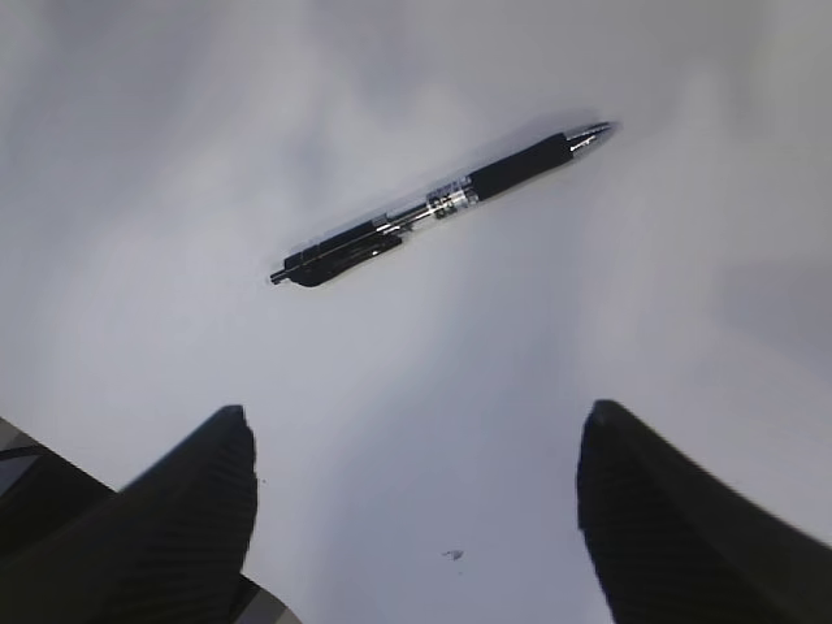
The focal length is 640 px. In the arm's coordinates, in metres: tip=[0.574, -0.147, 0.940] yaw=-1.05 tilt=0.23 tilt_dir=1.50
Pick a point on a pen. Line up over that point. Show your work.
Pen: pixel (380, 234)
Going straight down, the gripper lands at: (473, 245)
Error right in the picture ≈ -0.037 m
Error up in the picture ≈ 0.005 m
Picture right, in the arm's axes = (cos(yaw), sin(yaw)) = (cos(-1.05), sin(-1.05)) = (0.498, -0.867)
Picture up, in the arm's axes = (-sin(yaw), cos(yaw)) = (0.867, 0.498)
Move = error right × picture right + error up × picture up = -0.037 × (0.498, -0.867) + 0.005 × (0.867, 0.498) = (-0.014, 0.035) m
New position = tip + move = (0.574, -0.147) + (-0.014, 0.035) = (0.560, -0.112) m
Length of the move = √((-0.014)² + 0.035²) = 0.038 m
Lined up to begin with (within 0.02 m)? 0.038 ≥ 0.02, so no
